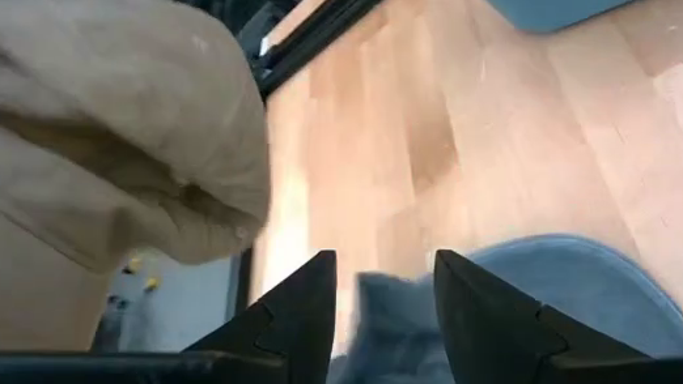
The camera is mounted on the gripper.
distance camera the spot at (679,226)
Reply in plain English.
About 22.8 cm from the camera.

From the viewpoint of this shot, is the spot at (195,302) under 100 cm away? True or false?
False.

From this vantage point, how far off is the spot at (278,131)? Reply in plain English.
61.6 cm or so.

From the camera's point of view, is the spot at (164,278) more than 200 cm away? True or false?
True.

